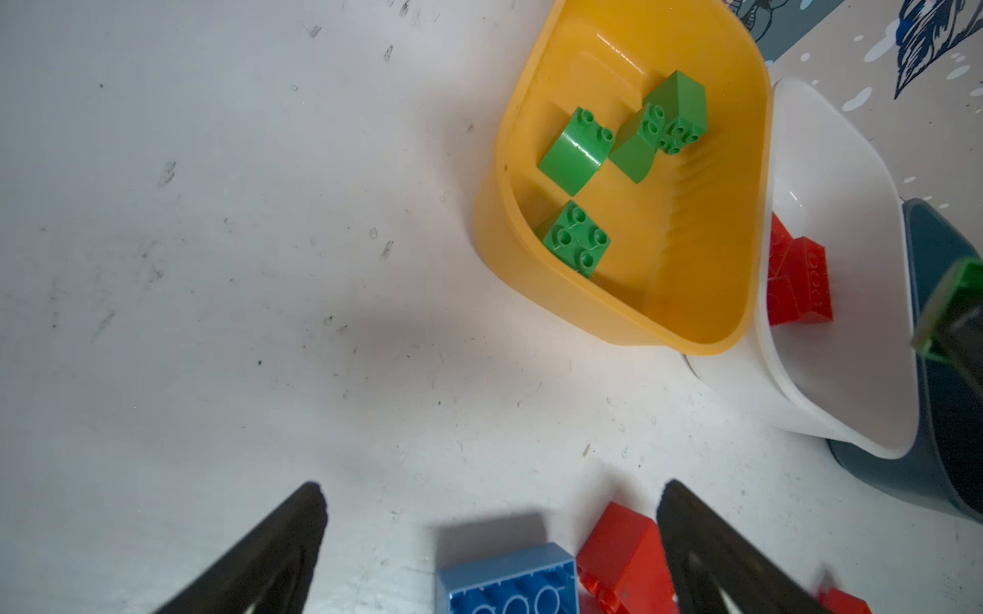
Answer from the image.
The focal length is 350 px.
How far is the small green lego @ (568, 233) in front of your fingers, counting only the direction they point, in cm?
approximately 11.0 cm
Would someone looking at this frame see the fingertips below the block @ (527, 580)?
no
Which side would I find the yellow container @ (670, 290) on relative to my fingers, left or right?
right
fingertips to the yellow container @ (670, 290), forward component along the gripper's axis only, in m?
approximately 0.148 m
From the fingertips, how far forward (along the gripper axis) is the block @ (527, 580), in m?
approximately 0.029 m
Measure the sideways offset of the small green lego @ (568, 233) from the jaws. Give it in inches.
right: 1.7 in
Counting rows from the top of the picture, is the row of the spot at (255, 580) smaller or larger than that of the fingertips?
larger
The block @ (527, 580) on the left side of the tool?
no
